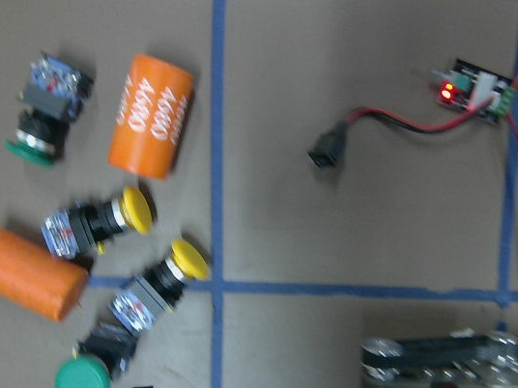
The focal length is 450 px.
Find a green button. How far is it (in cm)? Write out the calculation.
Location: (82, 378)
Opposite edges: (56, 382), (109, 382)
Size in pixels = 109 − 56 = 53 px
Actual size ≈ 3.6 cm
Distance from the camera = focal length × actual size / size in pixels = 450 × 3.6 / 53 = 30.6 cm
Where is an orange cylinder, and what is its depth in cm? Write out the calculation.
Location: (158, 87)
Opposite edges: (135, 173), (165, 63)
Size in pixels = √((165 − 135)² + (173 − 63)²) = 114 px
Actual size ≈ 7.9 cm
Distance from the camera = focal length × actual size / size in pixels = 450 × 7.9 / 114 = 31.2 cm
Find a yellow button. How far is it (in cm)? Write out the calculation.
Location: (187, 260)
Opposite edges: (172, 244), (206, 278)
Size in pixels = √((206 − 172)² + (278 − 244)²) = 48 px
Actual size ≈ 3.8 cm
Distance from the camera = focal length × actual size / size in pixels = 450 × 3.8 / 48 = 35.6 cm
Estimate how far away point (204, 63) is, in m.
0.354
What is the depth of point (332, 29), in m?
0.349
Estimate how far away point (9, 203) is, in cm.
37.0
